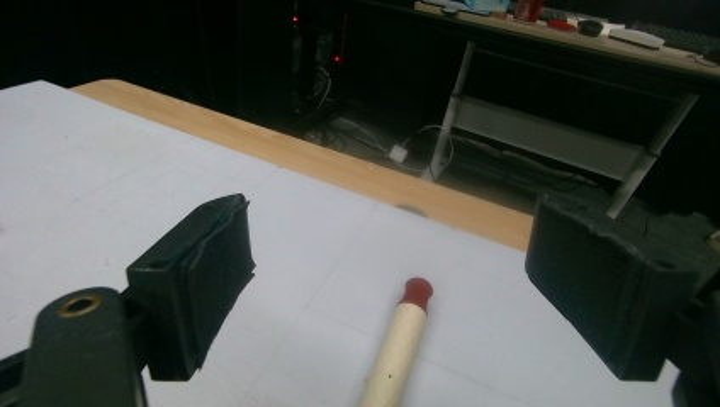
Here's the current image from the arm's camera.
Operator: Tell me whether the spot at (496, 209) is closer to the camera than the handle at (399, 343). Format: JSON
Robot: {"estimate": false}
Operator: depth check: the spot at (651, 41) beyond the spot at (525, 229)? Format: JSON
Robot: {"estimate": true}
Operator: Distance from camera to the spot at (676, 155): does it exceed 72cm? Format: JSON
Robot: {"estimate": true}
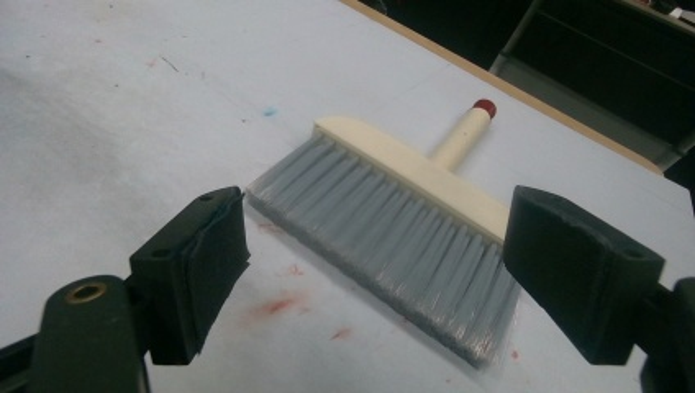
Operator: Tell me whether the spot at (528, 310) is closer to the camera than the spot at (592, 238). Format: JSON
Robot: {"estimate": false}
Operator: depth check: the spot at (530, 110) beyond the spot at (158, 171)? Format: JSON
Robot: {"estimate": true}
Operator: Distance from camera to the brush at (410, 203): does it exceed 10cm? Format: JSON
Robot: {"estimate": true}
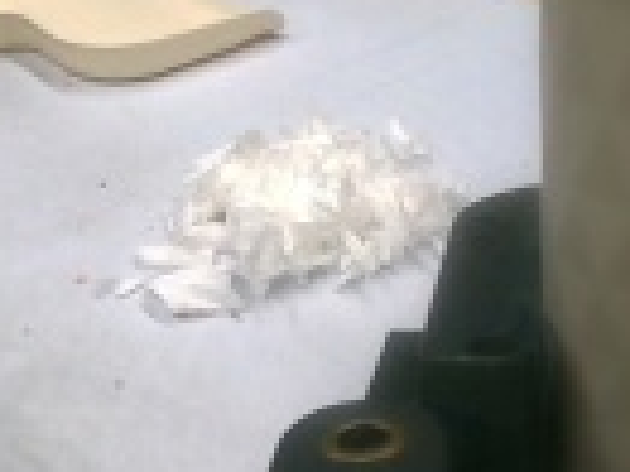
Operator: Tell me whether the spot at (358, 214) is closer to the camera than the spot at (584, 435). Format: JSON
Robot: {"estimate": false}
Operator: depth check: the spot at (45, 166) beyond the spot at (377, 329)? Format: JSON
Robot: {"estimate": true}
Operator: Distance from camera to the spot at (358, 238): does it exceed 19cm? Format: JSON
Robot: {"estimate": true}
